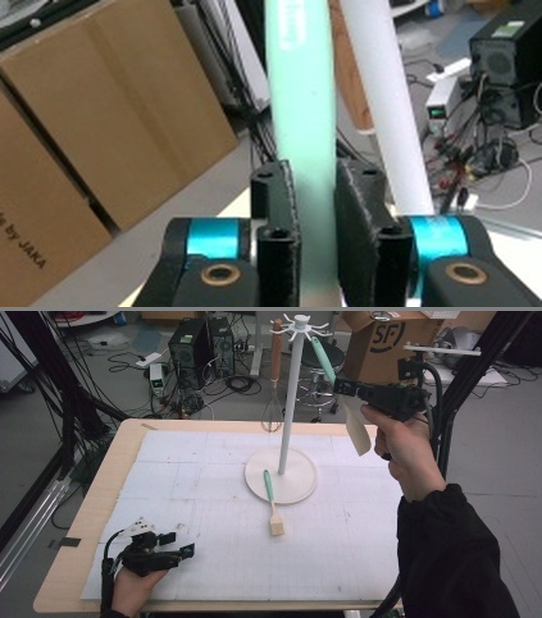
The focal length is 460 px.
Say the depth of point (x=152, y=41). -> 2.05 m
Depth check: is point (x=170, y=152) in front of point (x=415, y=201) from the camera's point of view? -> no
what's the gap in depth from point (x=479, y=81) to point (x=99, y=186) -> 0.31 m
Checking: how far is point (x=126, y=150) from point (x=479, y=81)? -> 1.48 m
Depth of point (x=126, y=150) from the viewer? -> 2.07 m
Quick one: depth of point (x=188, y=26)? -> 2.24 m
